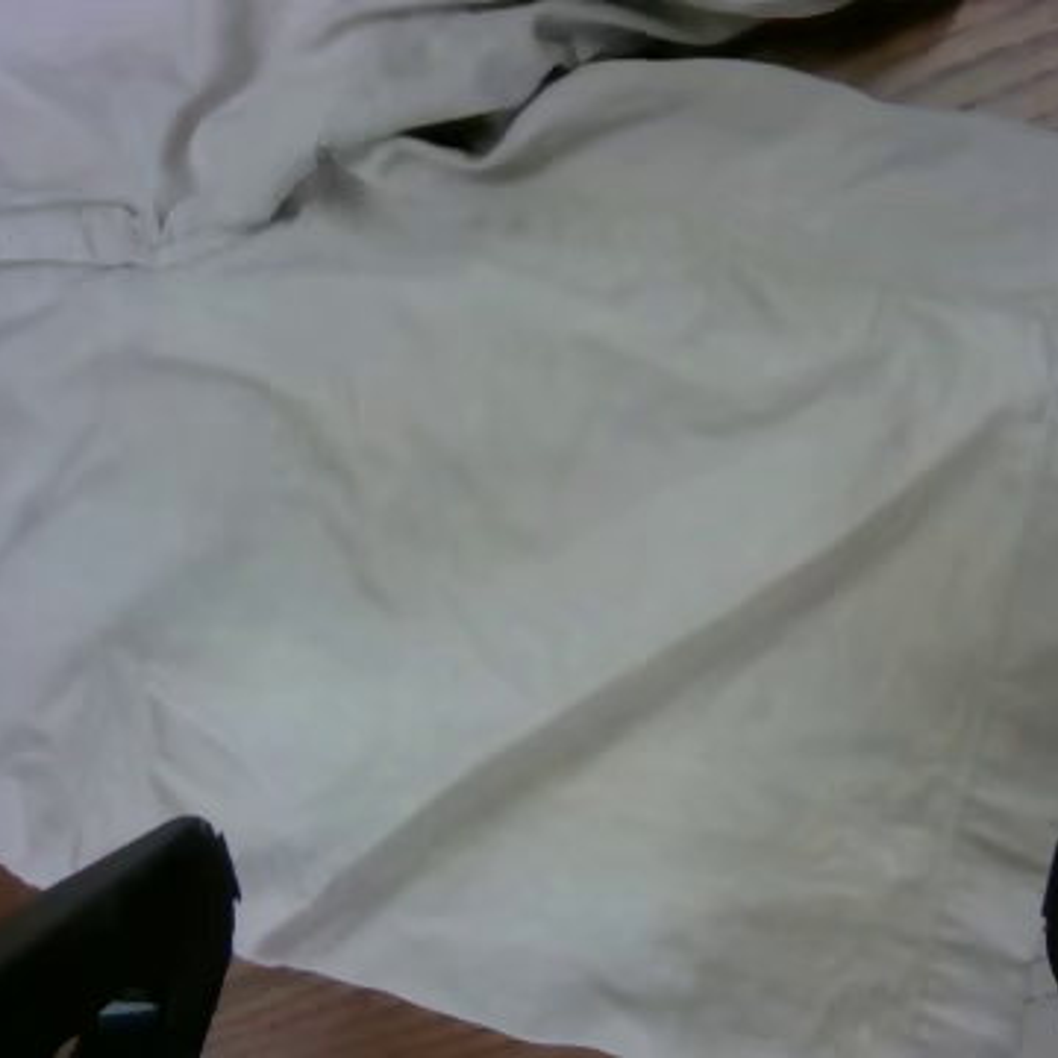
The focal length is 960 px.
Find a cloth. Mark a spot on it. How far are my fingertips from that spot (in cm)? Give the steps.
Where the fingertips would meet: at (636, 875), depth ≈ 9.5 cm
Cloth: at (524, 533), depth ≈ 29.5 cm
Forward = object depth - fingertip depth = 29.5 - 9.5 = 20.0 cm
Right of the fingertips ≈ -3.5 cm
Down from the fingertips ≈ -3.2 cm
Total distance = sqrt(forward^2 + right^2 + down^2) = sqrt(20.0^2 + (-3.5)^2 + (-3.2)^2) = 20.6 cm
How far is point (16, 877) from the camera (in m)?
0.403
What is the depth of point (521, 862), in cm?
30.7
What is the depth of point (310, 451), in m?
0.322
